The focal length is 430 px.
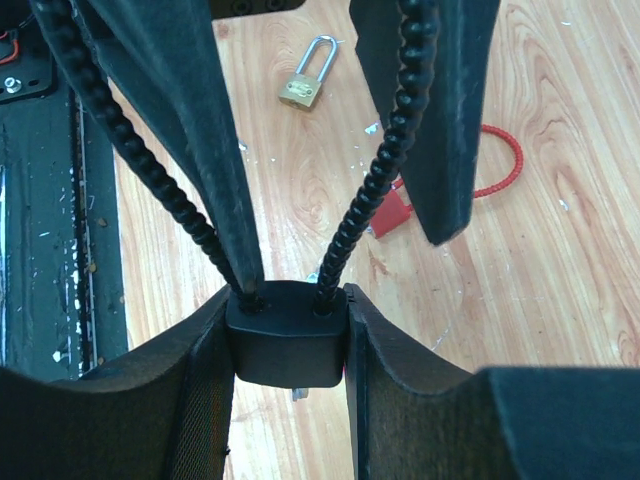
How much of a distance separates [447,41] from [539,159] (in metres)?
0.300

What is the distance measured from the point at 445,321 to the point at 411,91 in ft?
0.872

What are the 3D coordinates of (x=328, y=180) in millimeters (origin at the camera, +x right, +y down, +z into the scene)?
(7, -49, 353)

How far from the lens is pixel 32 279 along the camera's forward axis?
354 mm

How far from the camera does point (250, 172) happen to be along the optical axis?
36.1 cm

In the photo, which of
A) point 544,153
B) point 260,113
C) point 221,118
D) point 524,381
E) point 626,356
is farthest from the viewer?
point 260,113

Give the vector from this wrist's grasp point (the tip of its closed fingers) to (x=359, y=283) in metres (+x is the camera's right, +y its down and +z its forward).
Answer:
(0.039, 0.014, 0.180)

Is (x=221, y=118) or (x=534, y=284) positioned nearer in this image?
(x=221, y=118)

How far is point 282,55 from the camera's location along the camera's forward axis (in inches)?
15.24

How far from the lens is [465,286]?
1.056 feet

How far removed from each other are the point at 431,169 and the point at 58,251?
360mm

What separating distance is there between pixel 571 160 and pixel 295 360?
31.5 centimetres

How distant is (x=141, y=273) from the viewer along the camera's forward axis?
0.347 m

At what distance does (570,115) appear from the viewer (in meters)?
0.348

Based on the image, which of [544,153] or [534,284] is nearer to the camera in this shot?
[534,284]

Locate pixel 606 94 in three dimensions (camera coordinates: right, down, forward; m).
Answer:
(0.233, -0.118, 0.350)

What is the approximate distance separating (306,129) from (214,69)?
0.987 feet

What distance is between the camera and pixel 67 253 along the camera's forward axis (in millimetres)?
358

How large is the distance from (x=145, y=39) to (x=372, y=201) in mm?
50

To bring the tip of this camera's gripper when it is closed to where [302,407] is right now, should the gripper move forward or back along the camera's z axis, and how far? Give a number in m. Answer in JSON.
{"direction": "forward", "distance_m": 0.161}

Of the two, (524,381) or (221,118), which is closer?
(524,381)

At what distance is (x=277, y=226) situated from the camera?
0.347m

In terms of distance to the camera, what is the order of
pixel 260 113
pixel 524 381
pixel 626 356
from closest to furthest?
pixel 524 381 → pixel 626 356 → pixel 260 113

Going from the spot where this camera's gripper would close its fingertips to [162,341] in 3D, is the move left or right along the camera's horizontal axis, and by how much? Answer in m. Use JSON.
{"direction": "left", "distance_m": 0.025}

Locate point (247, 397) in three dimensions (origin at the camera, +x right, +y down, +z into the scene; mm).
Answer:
(-53, 116, 315)

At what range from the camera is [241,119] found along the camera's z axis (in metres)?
0.374

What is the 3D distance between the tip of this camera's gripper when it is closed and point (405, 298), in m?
0.191
